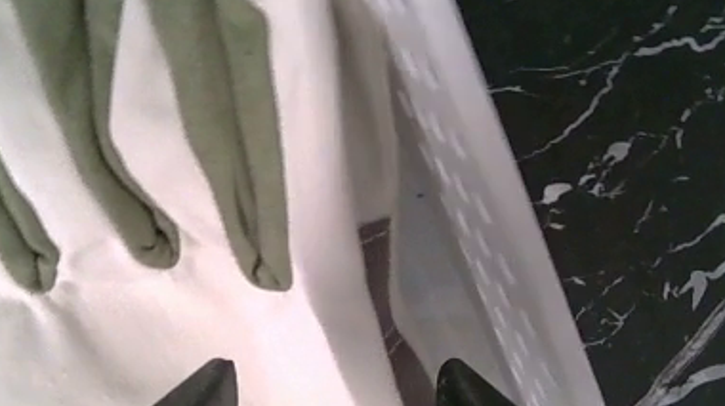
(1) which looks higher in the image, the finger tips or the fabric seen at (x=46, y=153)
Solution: the fabric seen at (x=46, y=153)
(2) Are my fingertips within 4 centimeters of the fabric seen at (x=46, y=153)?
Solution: no
